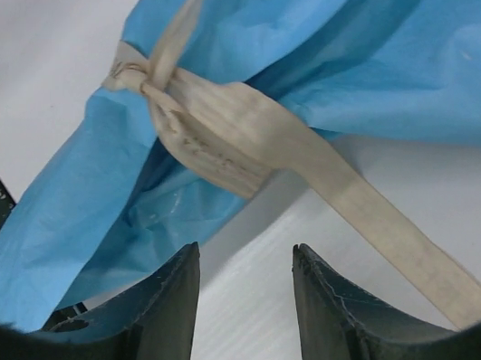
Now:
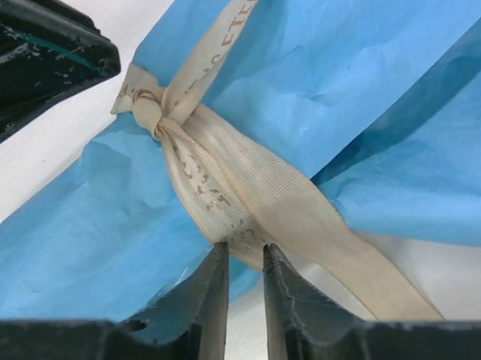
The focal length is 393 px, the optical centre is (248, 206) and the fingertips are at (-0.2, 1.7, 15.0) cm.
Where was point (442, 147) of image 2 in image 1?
[391, 61]
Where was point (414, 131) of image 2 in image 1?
[370, 56]
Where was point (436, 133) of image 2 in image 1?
[386, 51]
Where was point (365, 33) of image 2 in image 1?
out of view
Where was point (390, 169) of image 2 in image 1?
[349, 80]
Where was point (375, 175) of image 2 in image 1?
[336, 85]
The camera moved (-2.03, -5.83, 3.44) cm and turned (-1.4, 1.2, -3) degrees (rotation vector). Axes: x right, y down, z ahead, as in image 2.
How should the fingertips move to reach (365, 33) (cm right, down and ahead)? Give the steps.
In image 1: out of view, so can't triangulate
Estimated depth ≈ 15.2 cm
Right of the camera = (x − centre x) × depth ÷ focal length = (365 − 248) × 15.2 ÷ 393 = 4.5 cm
Down from the camera = (y − centre y) × depth ÷ focal length = (33 − 206) × 15.2 ÷ 393 = -6.7 cm
From the fingertips = (right, down, depth) − fingertips = (4.5, -6.7, 15.2) − (-0.2, 1.7, 15.0) = (4.7, -8.4, 0.2) cm
Between the fingers? no
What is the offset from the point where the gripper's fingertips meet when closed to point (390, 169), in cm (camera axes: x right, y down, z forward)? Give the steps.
In image 1: (349, 80)
Lens distortion: small
Without the rotation = (349, 80) rotated by (1.4, -1.2, 3) degrees = (348, 75)
Shift in y = 75 − 169 = -94 px
Pixels from centre = 75 − 206 = -131 px
Depth = (focal length × move down − pixels from centre × move ahead) ÷ shift = (393 × (-5.83) − (-131) × 3.44) ÷ (-94) = (-2291.19 − (-450.64)) ÷ (-94) = -1840.55 ÷ (-94) = 19.6 cm
Right of the camera = (x − centre x) × depth ÷ focal length = (390 − 248) × 19.6 ÷ 393 = 7.1 cm
Down from the camera = (y − centre y) × depth ÷ focal length = (169 − 206) × 19.6 ÷ 393 = -1.8 cm
From the fingertips = (right, down, depth) − fingertips = (7.1, -1.8, 19.6) − (-0.2, 1.7, 15.0) = (7.3, -3.5, 4.6) cm
Between the fingers? no
